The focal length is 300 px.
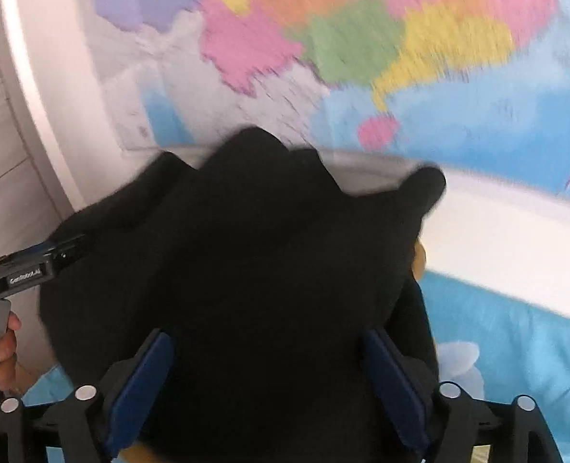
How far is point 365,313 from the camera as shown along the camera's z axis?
0.128 meters

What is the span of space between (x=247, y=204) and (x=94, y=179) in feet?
2.793

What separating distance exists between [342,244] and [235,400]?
0.297 ft

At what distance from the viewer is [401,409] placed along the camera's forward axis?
0.070 m

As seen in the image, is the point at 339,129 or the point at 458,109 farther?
the point at 339,129

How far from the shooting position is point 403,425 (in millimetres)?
65

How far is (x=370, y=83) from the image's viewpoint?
19.5 centimetres

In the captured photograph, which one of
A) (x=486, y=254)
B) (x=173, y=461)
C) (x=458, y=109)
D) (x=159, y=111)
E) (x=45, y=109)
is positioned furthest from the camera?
(x=45, y=109)

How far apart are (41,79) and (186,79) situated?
36.82 inches

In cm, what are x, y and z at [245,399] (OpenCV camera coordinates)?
(-1.5, 6.7, 10.4)

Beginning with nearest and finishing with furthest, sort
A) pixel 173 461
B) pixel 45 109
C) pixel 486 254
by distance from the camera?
pixel 173 461 < pixel 486 254 < pixel 45 109

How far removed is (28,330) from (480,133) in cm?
150.5

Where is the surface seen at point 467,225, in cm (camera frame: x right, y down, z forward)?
(14.9, -0.7, 20.8)

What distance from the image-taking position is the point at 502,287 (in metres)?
0.210

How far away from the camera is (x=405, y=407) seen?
68 millimetres

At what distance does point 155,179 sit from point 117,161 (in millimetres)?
408

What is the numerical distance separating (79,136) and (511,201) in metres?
0.941

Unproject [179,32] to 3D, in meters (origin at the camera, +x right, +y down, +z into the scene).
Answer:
(-0.115, -0.231, 0.267)

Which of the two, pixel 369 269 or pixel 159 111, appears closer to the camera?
pixel 369 269

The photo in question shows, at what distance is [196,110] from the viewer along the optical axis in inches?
13.03

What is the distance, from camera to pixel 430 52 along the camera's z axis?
15.2cm

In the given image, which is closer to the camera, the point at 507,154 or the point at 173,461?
the point at 173,461

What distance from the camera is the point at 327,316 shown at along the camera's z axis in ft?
0.410
